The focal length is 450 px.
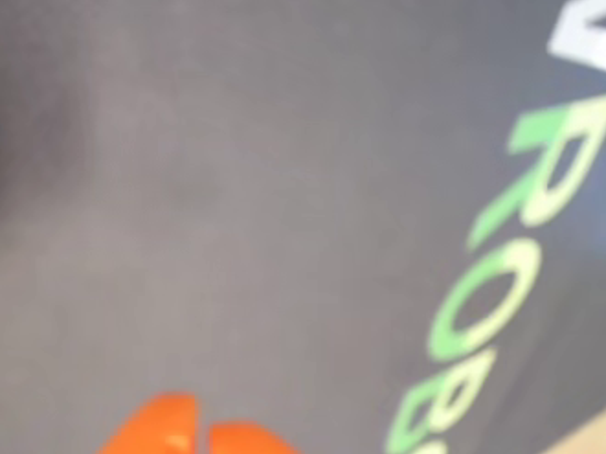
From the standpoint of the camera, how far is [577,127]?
0.904 feet

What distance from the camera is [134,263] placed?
13.7 centimetres

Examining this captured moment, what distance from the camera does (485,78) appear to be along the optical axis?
20.9cm

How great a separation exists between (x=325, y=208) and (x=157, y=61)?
0.090 meters

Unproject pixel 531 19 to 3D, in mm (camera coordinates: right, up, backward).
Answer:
(87, 83, -211)

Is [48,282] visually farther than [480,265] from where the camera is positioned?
No

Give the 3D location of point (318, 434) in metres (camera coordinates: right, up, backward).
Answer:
(0.007, -0.116, -0.262)

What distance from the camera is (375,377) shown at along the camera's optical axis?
0.271m

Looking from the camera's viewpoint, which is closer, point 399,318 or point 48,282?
point 48,282

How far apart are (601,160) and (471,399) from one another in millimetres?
179

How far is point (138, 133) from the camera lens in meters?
0.120

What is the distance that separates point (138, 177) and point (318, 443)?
0.205m

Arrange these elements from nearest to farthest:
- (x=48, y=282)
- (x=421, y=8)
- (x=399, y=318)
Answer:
(x=48, y=282)
(x=421, y=8)
(x=399, y=318)

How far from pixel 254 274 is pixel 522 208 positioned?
172 mm

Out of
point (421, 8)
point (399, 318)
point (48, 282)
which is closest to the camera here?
point (48, 282)

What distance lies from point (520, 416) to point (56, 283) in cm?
44.1

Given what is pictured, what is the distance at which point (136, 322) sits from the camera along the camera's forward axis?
147 mm

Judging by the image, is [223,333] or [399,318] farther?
[399,318]

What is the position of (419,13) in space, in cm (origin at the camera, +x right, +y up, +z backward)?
(3.7, 7.2, -17.0)

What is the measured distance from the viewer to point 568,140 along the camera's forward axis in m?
0.277

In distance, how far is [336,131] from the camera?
0.169 metres

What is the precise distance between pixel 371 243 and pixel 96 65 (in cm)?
14.1

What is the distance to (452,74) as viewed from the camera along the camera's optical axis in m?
0.195
